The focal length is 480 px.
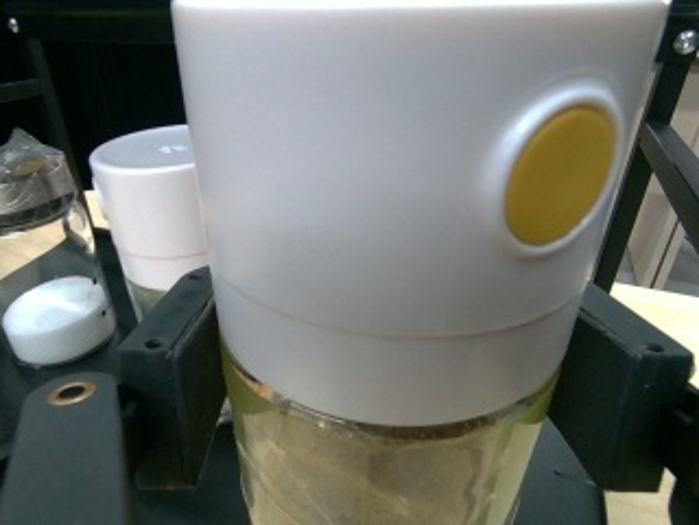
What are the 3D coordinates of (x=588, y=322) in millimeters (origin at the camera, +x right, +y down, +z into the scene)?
(37, 9, 74)

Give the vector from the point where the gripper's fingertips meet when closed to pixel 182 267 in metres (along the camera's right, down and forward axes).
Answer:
(-0.067, -0.005, 0.062)

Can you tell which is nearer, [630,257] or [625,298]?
[625,298]

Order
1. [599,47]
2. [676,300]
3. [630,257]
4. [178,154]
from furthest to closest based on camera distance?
[630,257], [676,300], [178,154], [599,47]

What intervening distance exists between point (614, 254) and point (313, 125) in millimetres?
256

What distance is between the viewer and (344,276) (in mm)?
44

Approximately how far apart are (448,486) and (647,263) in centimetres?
169.1

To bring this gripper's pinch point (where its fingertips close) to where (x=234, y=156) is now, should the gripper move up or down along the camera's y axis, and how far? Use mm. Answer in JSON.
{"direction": "up", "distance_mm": 16}

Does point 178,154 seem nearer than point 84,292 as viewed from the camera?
Yes

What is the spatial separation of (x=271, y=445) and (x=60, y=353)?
241mm

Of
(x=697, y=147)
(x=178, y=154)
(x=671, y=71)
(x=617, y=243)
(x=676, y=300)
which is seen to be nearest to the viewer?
(x=178, y=154)

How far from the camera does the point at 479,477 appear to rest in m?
0.062

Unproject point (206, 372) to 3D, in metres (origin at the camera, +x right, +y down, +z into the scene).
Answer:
(-0.023, 0.018, 0.075)

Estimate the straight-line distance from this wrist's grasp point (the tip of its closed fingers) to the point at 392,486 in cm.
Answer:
5.7

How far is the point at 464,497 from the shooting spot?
62mm

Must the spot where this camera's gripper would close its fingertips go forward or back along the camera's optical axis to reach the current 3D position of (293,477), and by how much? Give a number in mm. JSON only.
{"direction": "back", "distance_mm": 49}

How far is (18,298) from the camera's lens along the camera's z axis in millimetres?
232

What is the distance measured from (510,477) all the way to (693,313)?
1.119ft

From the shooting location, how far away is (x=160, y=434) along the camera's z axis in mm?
66

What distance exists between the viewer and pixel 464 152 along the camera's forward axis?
3.7cm

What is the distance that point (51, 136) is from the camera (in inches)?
13.78

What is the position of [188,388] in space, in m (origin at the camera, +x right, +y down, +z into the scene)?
(-0.023, 0.018, 0.067)

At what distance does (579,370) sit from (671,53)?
0.620 feet

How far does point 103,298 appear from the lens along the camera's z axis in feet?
0.886

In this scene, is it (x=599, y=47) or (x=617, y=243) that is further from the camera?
(x=617, y=243)

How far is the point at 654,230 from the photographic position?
1448 millimetres
